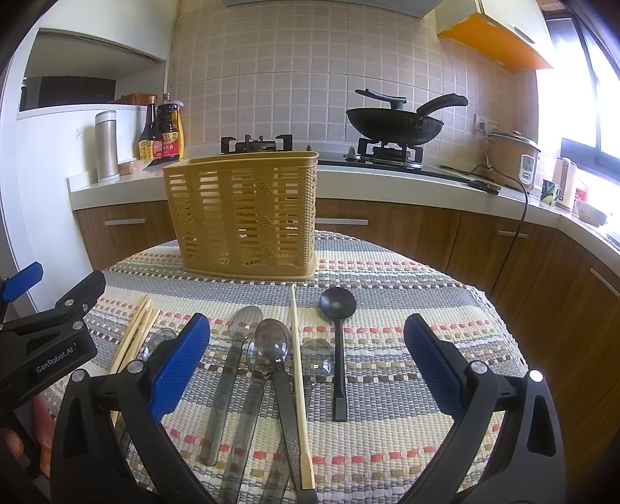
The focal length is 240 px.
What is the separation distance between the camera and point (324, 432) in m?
0.131

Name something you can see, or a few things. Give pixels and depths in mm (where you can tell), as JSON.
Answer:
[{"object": "black wok", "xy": [395, 122], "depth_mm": 538}, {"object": "single chopstick", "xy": [299, 388], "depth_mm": 154}, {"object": "kitchen counter", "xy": [388, 178], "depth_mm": 401}, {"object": "yellow slotted utensil basket", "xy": [244, 217], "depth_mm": 255}, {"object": "black spoon", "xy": [338, 310], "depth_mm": 232}, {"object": "rice cooker", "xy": [512, 159]}]

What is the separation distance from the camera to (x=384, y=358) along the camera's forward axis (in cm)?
18.8

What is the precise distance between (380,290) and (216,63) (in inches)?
42.80

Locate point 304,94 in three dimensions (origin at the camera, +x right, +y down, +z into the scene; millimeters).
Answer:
(-18, -642, 819)

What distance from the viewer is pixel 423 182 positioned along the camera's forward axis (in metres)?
0.402

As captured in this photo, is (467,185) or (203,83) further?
(203,83)

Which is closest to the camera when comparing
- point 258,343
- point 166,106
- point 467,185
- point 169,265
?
point 258,343

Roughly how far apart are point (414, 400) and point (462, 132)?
3.880 feet

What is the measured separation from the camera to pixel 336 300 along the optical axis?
240 millimetres

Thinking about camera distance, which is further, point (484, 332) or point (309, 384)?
point (484, 332)

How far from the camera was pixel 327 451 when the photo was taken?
118 mm

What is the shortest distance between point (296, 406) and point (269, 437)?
3.1 cm

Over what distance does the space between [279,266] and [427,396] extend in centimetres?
21.3

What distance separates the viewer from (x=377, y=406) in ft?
0.485

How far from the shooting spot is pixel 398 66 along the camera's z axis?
74.2 centimetres

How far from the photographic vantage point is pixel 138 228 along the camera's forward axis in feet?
1.475

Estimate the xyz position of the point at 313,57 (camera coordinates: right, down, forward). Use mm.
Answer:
(19, -798, 740)
